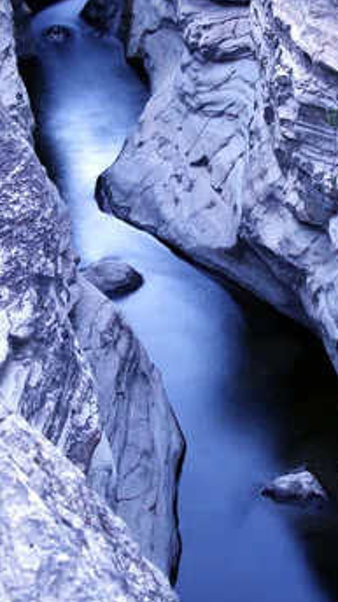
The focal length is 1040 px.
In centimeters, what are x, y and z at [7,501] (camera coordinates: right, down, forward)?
(-36, 45, 237)

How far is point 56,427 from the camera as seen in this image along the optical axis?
14.1 feet

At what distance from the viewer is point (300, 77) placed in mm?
6267

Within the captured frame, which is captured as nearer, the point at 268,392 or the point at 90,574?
the point at 90,574

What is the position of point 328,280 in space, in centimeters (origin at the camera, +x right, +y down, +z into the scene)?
(102, -13, 667)

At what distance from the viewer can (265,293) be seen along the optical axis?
8.11 m

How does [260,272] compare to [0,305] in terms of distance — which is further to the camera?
[260,272]

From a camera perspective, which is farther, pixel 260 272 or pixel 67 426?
pixel 260 272

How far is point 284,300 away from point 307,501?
1.85m

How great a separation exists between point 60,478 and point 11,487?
1.05 ft

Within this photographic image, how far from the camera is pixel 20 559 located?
2.28m

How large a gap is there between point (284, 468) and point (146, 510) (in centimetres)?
121

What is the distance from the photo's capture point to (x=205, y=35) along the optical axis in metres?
8.66

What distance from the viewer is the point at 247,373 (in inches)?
299

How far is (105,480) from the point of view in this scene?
4657 mm

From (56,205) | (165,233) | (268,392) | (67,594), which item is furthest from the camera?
(165,233)

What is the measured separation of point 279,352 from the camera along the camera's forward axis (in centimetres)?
776

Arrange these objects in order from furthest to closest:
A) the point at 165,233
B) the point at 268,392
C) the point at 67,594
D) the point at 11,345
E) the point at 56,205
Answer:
the point at 165,233
the point at 268,392
the point at 56,205
the point at 11,345
the point at 67,594

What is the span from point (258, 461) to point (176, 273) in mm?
2247

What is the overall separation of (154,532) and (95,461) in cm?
143

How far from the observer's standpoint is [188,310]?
8.25 metres

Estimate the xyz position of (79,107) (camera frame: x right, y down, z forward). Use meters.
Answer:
(-0.97, -2.10, 11.12)

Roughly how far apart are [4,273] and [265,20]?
366cm
